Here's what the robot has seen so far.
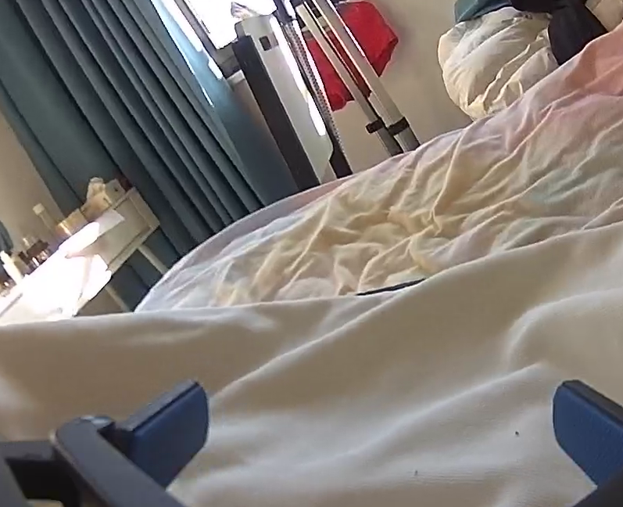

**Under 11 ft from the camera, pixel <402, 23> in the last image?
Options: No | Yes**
Yes

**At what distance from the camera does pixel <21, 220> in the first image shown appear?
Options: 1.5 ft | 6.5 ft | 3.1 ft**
6.5 ft

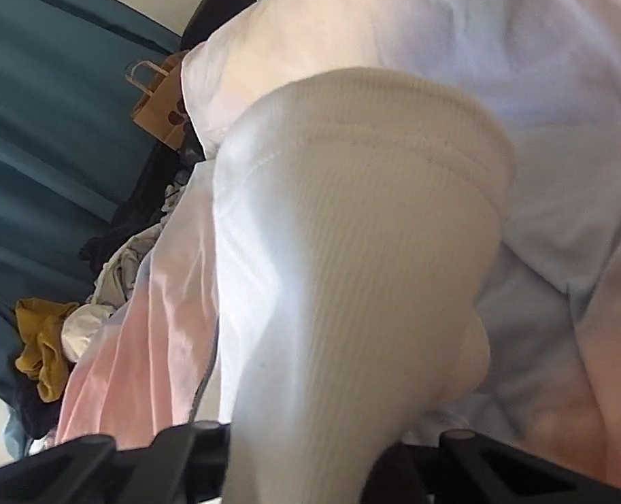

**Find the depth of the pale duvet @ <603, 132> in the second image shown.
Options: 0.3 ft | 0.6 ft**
0.6 ft

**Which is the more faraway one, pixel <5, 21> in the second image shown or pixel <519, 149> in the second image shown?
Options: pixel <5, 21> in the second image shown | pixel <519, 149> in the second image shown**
pixel <5, 21> in the second image shown

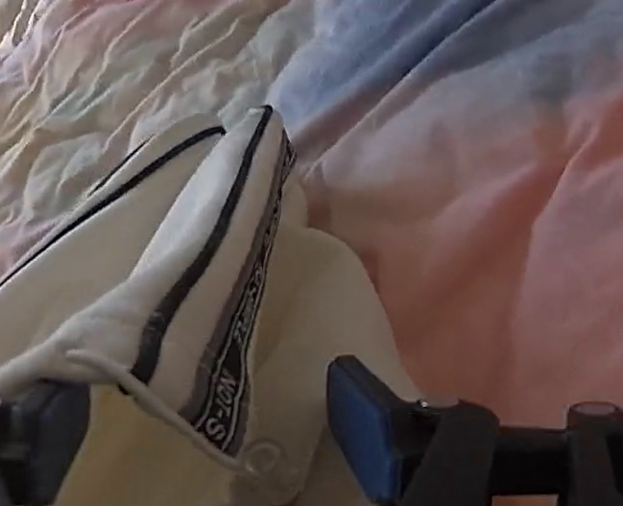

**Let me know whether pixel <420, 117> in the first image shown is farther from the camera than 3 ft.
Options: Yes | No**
Yes

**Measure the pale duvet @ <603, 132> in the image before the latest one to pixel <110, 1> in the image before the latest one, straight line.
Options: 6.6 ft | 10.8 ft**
6.6 ft

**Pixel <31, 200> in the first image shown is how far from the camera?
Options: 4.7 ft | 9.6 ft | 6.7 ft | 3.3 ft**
6.7 ft

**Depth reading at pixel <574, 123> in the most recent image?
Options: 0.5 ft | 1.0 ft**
1.0 ft

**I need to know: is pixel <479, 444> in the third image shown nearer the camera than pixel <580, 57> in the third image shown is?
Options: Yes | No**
Yes

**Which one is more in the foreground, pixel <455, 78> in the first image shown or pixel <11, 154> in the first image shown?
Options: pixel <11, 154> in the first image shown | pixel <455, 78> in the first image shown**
pixel <455, 78> in the first image shown

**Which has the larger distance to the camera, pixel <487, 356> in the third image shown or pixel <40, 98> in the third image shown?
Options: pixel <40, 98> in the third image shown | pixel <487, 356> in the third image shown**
pixel <40, 98> in the third image shown

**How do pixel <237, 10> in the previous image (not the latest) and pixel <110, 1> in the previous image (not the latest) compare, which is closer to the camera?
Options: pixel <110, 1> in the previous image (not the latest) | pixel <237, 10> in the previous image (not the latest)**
pixel <237, 10> in the previous image (not the latest)

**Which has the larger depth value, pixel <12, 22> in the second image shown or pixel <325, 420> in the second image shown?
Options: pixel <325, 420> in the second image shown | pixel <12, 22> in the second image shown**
pixel <12, 22> in the second image shown

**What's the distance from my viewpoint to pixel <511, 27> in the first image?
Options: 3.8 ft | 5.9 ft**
3.8 ft

